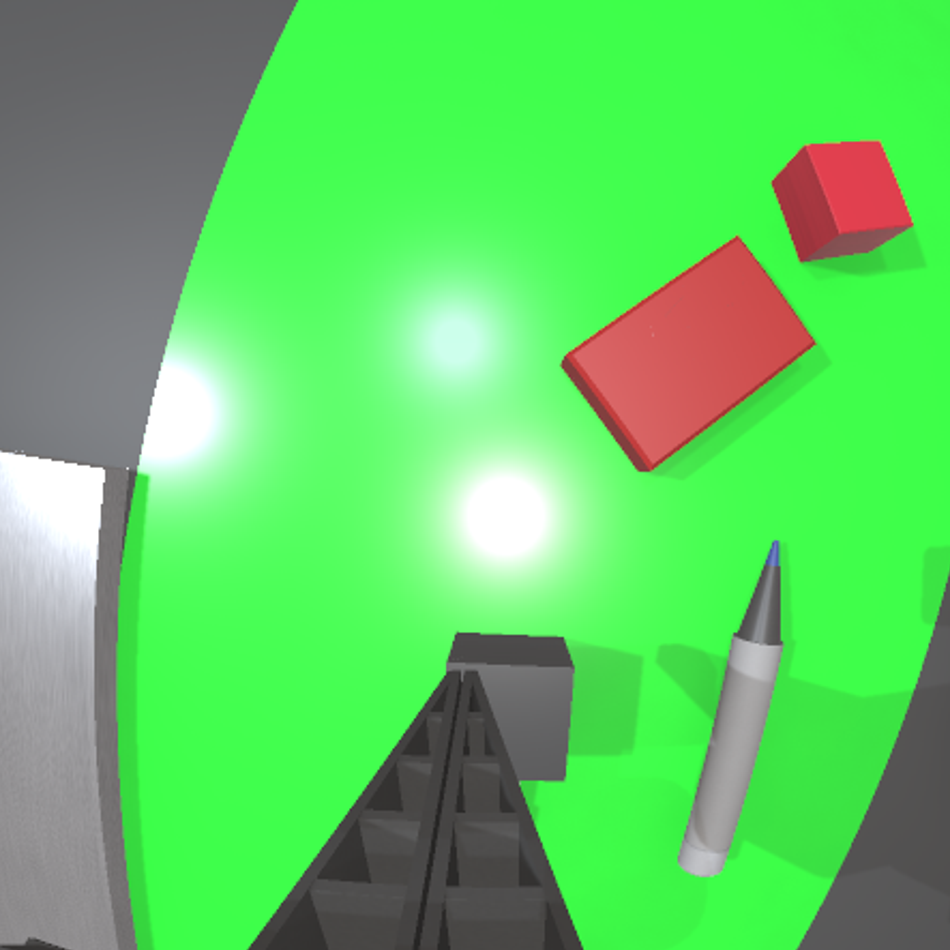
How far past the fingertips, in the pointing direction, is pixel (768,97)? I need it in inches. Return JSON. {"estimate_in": 4.8}
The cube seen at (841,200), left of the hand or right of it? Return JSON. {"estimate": "right"}
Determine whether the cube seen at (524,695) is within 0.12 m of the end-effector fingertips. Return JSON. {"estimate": true}
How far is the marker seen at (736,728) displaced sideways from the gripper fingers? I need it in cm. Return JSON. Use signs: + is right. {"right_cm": 8.4}
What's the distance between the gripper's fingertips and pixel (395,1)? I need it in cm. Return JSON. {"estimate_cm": 24.5}
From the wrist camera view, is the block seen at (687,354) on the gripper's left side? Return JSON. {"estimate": false}
